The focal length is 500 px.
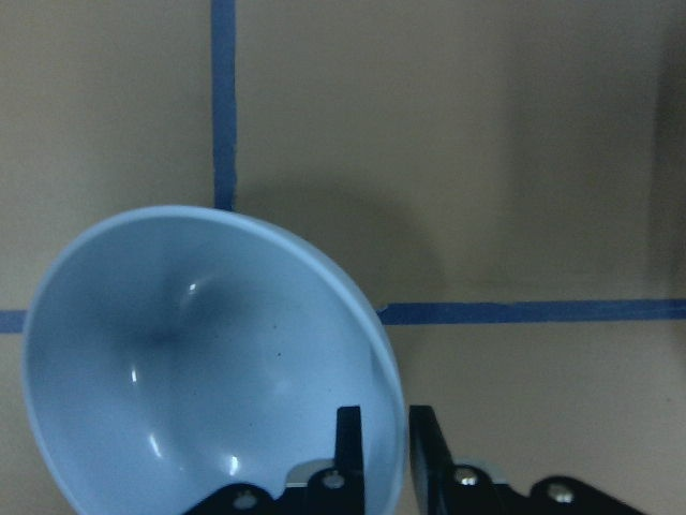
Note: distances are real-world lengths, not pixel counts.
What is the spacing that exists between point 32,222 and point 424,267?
0.167 m

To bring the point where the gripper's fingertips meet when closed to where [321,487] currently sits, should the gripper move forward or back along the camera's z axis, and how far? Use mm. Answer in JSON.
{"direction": "back", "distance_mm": 49}

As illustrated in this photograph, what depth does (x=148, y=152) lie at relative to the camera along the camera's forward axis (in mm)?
207

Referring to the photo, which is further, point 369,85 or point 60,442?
point 369,85

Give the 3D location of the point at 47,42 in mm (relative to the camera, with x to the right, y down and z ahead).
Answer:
(-120, -87, 199)

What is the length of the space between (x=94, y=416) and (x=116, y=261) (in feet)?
0.189

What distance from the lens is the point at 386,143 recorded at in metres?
0.216

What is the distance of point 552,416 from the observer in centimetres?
23.7

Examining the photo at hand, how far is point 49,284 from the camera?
6.07 inches

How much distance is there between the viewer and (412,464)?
145 mm

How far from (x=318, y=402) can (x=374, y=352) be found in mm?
35

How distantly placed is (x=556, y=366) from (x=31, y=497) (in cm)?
24.5

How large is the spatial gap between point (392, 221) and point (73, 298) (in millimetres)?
127

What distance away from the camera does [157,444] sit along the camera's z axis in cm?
19.2

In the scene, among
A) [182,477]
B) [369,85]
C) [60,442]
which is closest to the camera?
[60,442]

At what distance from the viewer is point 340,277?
0.201 metres

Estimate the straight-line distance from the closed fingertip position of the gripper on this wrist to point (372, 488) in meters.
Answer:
0.044

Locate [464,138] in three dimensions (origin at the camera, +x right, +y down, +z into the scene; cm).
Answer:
(5.2, -5.3, 21.9)

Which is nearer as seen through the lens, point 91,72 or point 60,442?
point 60,442

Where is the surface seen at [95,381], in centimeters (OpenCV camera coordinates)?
(-8.9, 4.4, 17.8)

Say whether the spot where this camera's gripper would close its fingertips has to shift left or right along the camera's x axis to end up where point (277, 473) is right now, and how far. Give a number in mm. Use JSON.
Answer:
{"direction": "left", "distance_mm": 41}

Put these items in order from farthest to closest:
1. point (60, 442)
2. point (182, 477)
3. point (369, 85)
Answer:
point (369, 85)
point (182, 477)
point (60, 442)

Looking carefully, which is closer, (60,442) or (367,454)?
(60,442)

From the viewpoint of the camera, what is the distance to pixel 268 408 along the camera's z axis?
0.210m

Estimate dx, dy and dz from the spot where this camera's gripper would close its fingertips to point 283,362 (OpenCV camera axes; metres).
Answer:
(-0.039, -0.014, 0.050)

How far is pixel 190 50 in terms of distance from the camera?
0.670 ft

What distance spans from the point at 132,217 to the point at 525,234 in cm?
16.4
